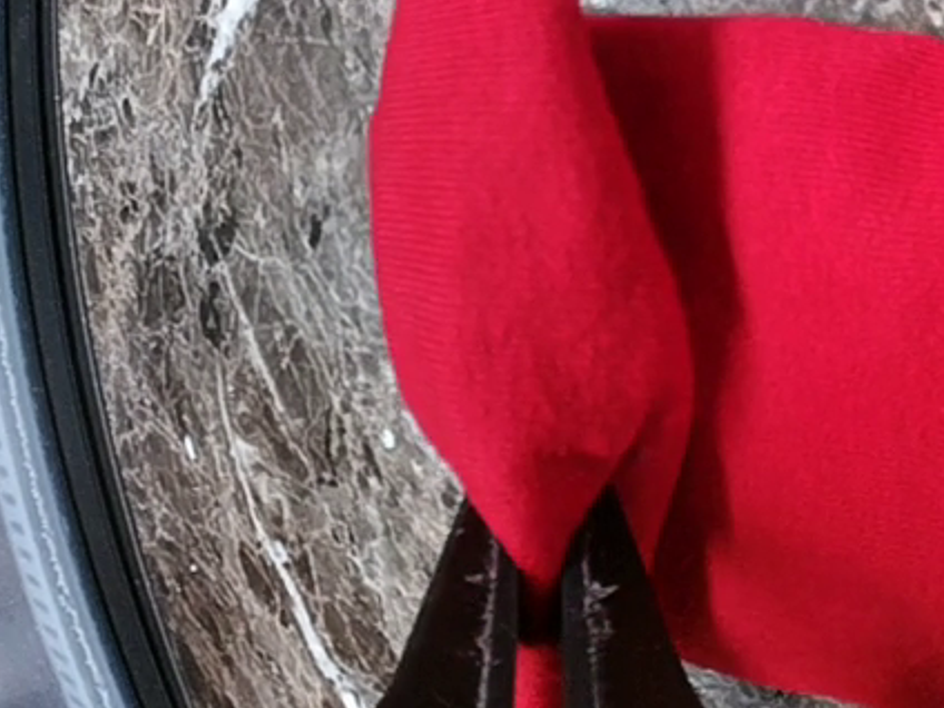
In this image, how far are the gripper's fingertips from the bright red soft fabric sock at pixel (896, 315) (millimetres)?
44 mm.

